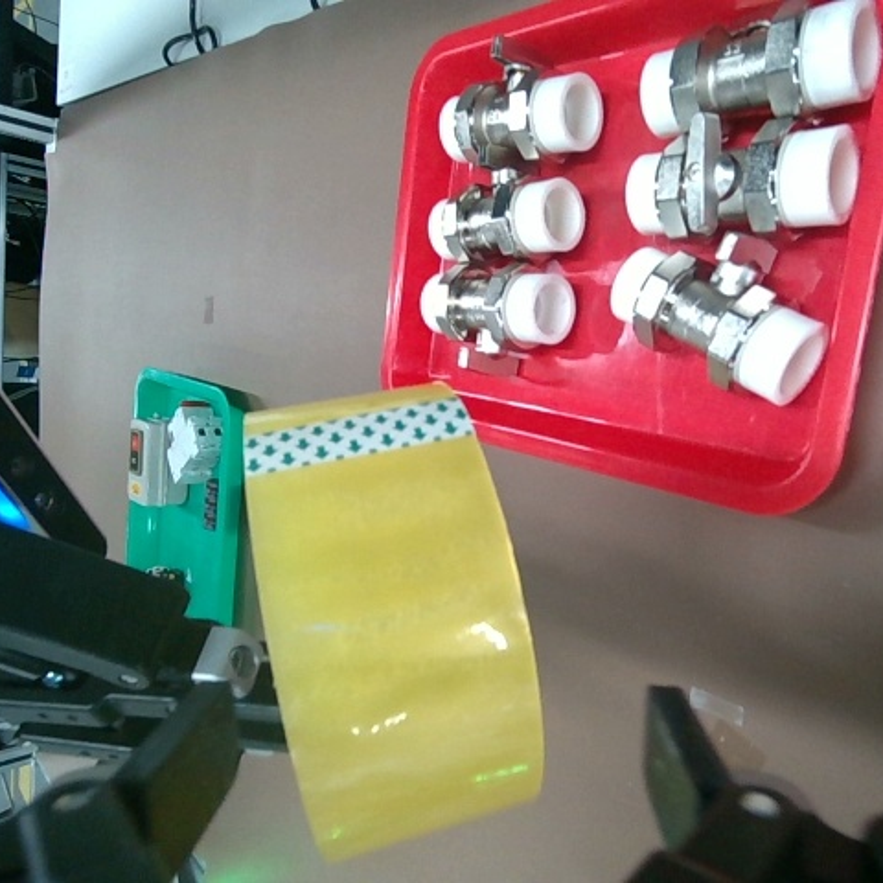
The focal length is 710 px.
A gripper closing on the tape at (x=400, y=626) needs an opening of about 5.2 centimeters.
